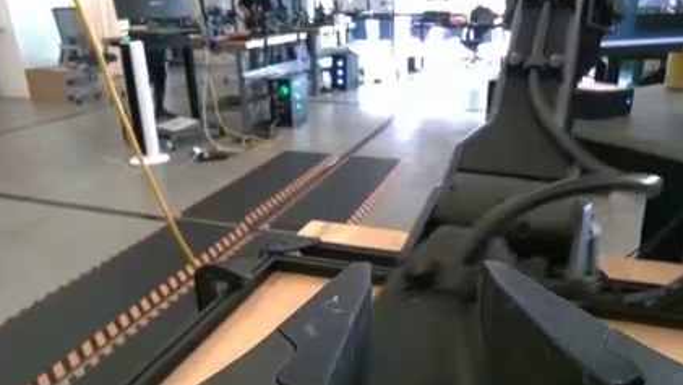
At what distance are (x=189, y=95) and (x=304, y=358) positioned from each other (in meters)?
5.128

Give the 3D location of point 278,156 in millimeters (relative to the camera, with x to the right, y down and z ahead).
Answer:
(-486, -278, 4183)

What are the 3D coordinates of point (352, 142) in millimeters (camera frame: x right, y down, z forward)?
(107, -427, 4515)

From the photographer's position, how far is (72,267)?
2582mm

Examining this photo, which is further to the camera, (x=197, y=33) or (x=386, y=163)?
(x=197, y=33)

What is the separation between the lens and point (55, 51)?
241.85 inches

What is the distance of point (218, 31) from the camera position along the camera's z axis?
15.581 feet

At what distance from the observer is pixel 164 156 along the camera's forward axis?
4228 millimetres

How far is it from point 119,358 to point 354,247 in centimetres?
148.7

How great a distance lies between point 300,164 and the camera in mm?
3990

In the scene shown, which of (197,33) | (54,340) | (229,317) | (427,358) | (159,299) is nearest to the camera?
(427,358)

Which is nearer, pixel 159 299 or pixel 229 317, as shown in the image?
pixel 229 317

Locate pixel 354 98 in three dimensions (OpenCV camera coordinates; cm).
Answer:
(15.8, -105.2, 592.8)

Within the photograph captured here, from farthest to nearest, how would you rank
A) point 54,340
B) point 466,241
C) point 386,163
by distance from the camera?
point 386,163 > point 54,340 > point 466,241

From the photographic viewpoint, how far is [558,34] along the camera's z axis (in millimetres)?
316

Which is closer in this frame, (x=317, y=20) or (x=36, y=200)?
(x=36, y=200)

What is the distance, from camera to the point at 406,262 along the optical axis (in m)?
0.188

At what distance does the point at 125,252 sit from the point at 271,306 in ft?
7.470

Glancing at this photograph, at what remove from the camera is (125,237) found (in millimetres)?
2884

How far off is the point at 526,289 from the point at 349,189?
339.3 cm

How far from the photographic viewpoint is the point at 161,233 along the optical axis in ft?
9.623

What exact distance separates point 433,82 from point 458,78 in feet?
0.825

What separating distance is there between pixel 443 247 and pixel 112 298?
238.9 centimetres
